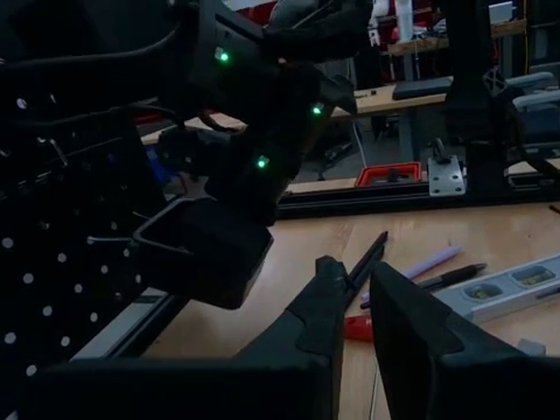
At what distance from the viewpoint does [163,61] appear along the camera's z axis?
0.907ft

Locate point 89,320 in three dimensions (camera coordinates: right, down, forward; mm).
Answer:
(-176, 102, 366)

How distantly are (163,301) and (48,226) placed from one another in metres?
0.151

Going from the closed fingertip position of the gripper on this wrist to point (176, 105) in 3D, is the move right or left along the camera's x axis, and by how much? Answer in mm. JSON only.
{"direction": "left", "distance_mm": 93}

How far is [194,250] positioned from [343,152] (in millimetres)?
2277

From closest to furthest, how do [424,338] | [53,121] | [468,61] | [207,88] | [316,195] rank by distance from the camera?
1. [424,338]
2. [207,88]
3. [53,121]
4. [468,61]
5. [316,195]

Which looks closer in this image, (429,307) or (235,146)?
(429,307)

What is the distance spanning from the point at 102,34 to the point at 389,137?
3050 mm

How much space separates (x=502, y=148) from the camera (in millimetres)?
475

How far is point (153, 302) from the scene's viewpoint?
1.439 ft

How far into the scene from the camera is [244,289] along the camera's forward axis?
1.131 ft

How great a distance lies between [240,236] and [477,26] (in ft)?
1.216

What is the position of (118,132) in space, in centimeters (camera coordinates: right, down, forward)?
(-17.2, -8.3, 42.3)

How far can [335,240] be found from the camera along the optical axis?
1.717 feet

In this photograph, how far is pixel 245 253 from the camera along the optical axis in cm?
33.5

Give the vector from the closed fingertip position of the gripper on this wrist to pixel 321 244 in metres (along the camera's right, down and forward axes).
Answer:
(0.038, 0.028, 0.418)

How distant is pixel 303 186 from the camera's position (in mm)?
763

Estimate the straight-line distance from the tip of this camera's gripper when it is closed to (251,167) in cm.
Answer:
22.2

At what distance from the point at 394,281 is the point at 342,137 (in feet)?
8.489

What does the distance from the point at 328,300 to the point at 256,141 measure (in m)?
0.247

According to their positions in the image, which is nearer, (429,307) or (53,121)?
(429,307)

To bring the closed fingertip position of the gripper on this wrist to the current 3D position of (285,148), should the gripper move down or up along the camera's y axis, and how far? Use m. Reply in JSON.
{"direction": "up", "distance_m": 0.070}

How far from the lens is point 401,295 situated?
78mm

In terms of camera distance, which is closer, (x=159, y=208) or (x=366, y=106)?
(x=159, y=208)

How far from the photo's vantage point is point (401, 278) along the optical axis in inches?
3.51

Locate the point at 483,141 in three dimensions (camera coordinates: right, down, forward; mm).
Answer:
(270, -91, 477)

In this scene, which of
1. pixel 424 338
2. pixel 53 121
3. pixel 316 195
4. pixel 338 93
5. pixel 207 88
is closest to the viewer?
pixel 424 338
